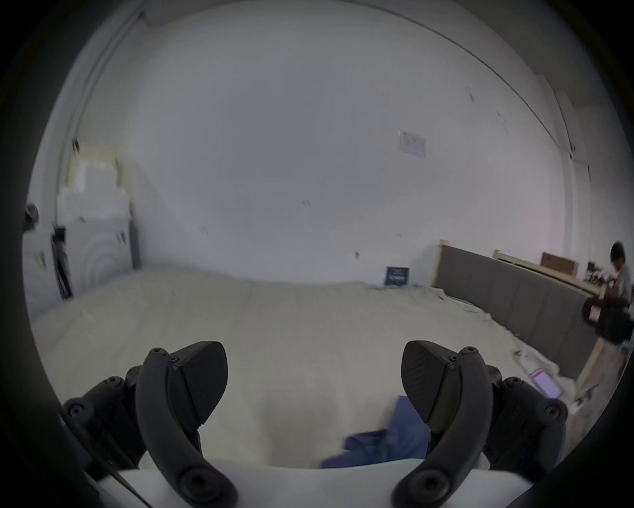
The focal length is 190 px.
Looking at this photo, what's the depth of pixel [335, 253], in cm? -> 116.6 cm
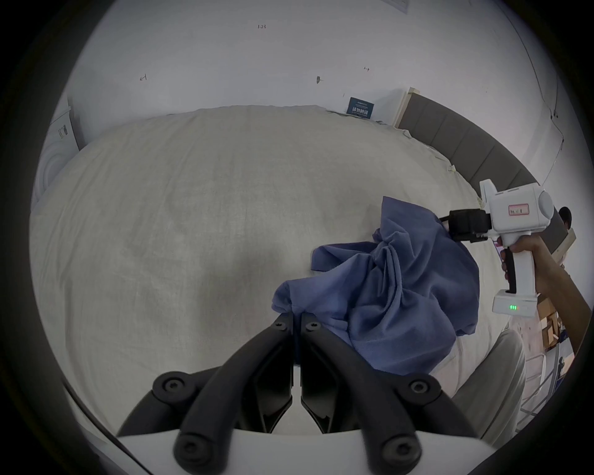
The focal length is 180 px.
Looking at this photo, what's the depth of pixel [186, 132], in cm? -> 39.8 cm
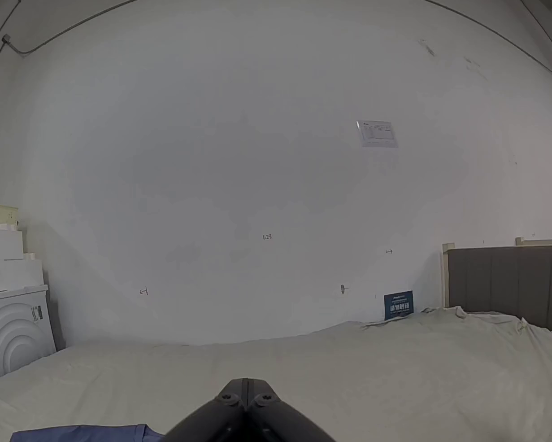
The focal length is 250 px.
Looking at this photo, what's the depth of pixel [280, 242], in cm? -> 118.6 cm
